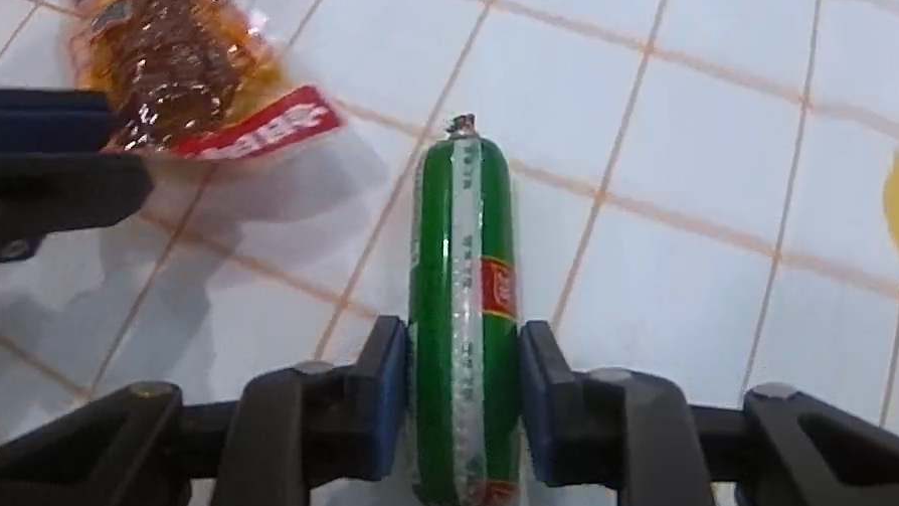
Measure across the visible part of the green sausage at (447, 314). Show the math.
Real span ≈ 1.9 cm
Edge pixels: (410, 314), (515, 314)
Span in the image = 515 - 410 = 105 px
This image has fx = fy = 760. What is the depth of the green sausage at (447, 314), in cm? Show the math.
Distance from the camera = focal length * real span / span in the image = 760 * 1.9 / 105 = 13.8 cm
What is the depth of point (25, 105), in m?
0.135
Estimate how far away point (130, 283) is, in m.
0.176
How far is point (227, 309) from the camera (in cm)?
17.3
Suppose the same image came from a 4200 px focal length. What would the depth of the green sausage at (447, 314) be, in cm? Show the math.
Distance from the camera = focal length * real span / span in the image = 4200 * 1.9 / 105 = 76.0 cm
